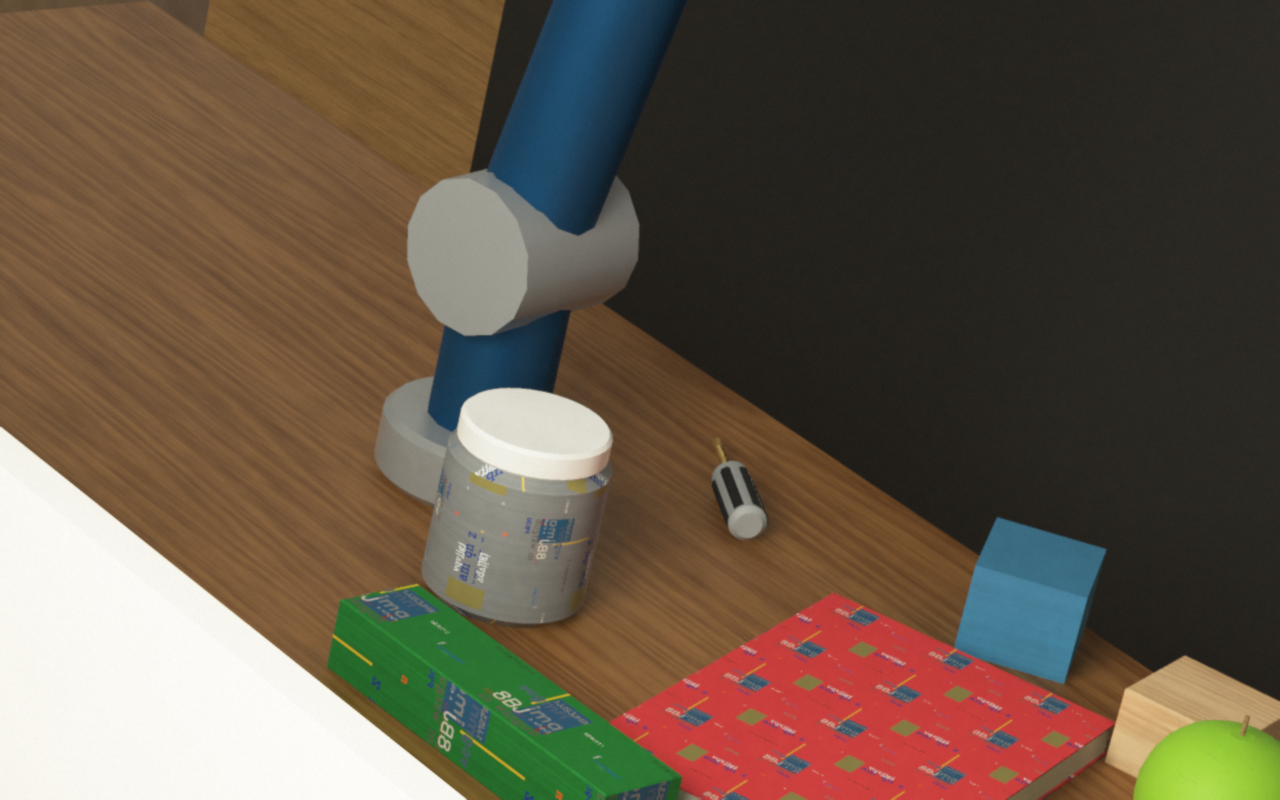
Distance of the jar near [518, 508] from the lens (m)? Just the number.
2.34
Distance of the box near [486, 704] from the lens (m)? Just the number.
2.21
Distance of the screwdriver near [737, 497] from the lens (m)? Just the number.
2.52
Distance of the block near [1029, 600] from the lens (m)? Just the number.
2.43
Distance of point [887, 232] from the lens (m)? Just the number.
3.04
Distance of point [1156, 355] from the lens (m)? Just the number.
2.88
